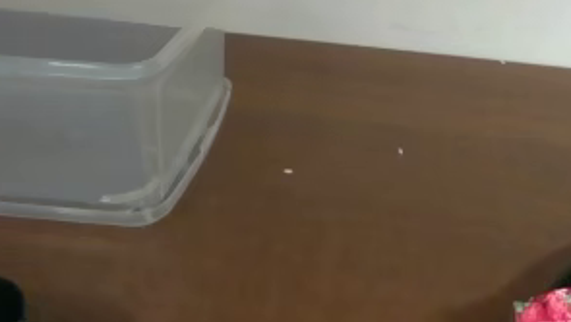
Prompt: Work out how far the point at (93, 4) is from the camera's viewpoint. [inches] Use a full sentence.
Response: Relative to the camera, the point at (93, 4) sits at a depth of 26.7in.

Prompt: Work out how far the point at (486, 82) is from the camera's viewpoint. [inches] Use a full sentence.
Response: Relative to the camera, the point at (486, 82) sits at a depth of 22.3in.

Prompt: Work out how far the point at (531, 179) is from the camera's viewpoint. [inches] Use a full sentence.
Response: Relative to the camera, the point at (531, 179) sits at a depth of 17.2in.

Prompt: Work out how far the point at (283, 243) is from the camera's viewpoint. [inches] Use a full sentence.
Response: Relative to the camera, the point at (283, 243) sits at a depth of 15.2in.

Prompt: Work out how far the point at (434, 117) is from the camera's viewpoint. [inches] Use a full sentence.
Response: Relative to the camera, the point at (434, 117) sits at a depth of 20.2in.

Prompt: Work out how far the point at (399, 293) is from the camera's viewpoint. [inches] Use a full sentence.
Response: Relative to the camera, the point at (399, 293) sits at a depth of 13.7in.

